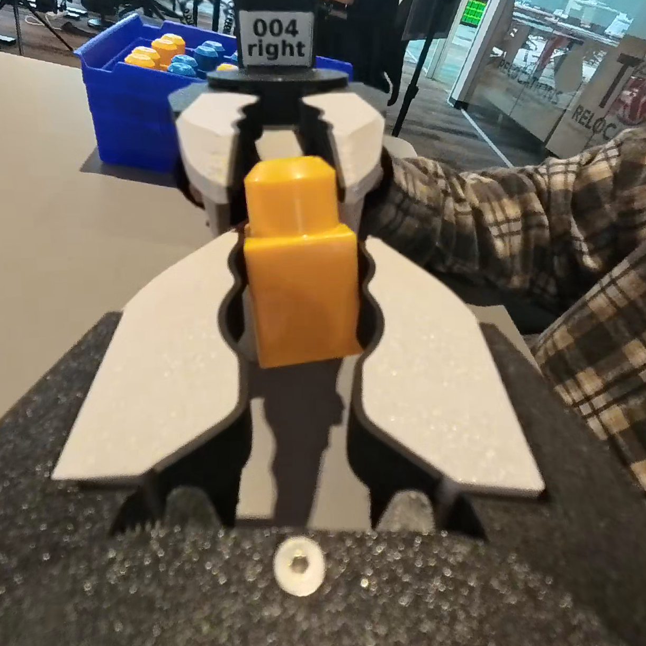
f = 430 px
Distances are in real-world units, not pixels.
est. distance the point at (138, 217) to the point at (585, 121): 339.8 cm
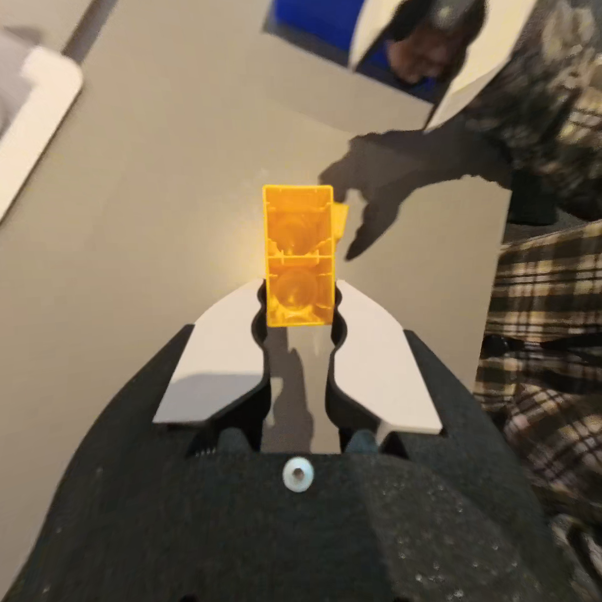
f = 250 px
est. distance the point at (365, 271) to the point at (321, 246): 21.0 cm
